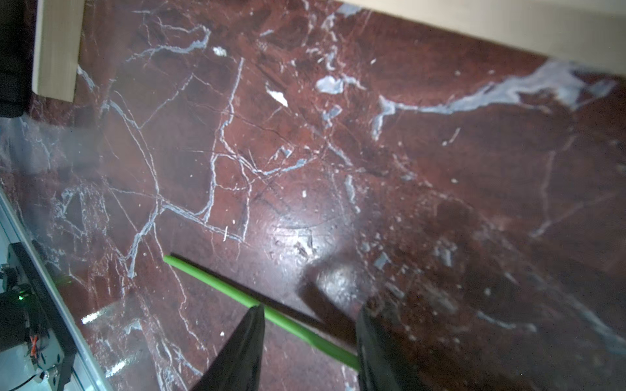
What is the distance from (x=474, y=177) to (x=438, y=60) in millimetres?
41

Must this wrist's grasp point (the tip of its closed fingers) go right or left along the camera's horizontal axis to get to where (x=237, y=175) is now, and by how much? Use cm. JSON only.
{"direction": "left", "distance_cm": 4.1}

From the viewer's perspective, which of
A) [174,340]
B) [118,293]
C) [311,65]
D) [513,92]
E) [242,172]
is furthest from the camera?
[118,293]

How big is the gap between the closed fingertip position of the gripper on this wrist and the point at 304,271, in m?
0.020

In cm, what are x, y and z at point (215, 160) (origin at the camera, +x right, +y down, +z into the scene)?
(-5.6, -1.8, 13.4)

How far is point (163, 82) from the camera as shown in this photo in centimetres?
15.2

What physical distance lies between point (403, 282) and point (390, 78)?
0.076 m

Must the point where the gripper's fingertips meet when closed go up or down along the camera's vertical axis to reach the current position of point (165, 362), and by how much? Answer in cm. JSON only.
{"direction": "down", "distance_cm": 7.3}

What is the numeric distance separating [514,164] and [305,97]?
0.083m

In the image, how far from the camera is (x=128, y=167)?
0.586 feet

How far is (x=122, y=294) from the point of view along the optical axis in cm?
19.5

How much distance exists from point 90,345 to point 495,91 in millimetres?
379

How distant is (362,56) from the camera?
3.61 inches

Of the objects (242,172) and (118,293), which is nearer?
(242,172)

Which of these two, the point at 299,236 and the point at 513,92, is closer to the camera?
the point at 513,92

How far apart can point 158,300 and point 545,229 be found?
0.226 m

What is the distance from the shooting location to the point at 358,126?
94mm

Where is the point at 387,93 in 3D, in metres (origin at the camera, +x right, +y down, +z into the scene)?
(0.032, -0.037, 0.088)

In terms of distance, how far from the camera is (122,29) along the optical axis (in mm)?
170

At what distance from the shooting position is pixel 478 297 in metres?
0.079

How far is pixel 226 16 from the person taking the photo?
0.404 ft

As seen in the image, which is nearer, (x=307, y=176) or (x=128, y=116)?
(x=307, y=176)

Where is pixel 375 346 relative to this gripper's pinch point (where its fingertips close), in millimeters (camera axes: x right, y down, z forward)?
(21, -4, -23)

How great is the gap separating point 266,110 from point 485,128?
9.3cm

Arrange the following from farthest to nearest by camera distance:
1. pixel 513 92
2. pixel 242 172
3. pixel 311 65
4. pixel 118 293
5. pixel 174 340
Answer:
pixel 118 293
pixel 174 340
pixel 242 172
pixel 311 65
pixel 513 92

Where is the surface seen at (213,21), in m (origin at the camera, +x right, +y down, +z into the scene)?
(-0.055, -0.093, 0.128)

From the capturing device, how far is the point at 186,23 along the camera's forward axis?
0.138 m
